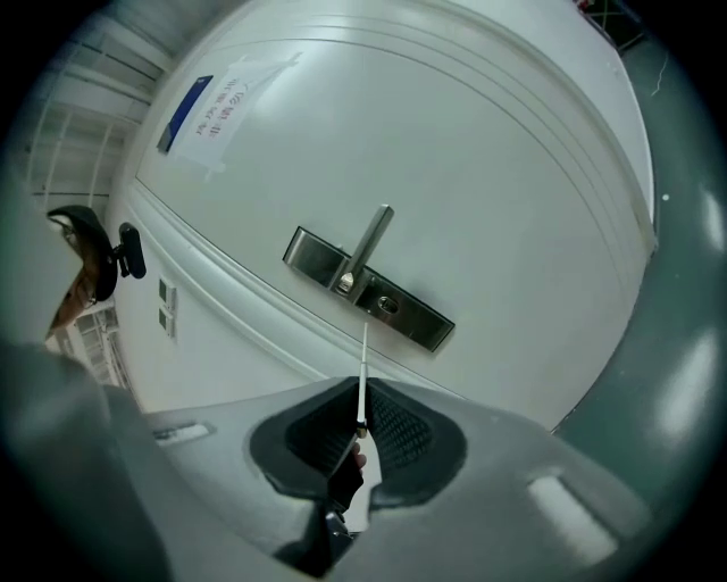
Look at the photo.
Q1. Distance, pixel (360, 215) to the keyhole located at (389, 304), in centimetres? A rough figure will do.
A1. Approximately 15 centimetres.

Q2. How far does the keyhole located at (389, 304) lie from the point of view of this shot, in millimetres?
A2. I'd estimate 282 millimetres.

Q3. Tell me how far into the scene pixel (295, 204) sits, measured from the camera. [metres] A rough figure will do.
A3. 0.26 metres from the camera.

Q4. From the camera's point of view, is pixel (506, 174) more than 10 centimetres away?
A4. yes

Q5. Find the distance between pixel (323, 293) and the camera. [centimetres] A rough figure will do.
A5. Roughly 30 centimetres.

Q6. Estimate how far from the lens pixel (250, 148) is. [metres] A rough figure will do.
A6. 0.24 metres from the camera.

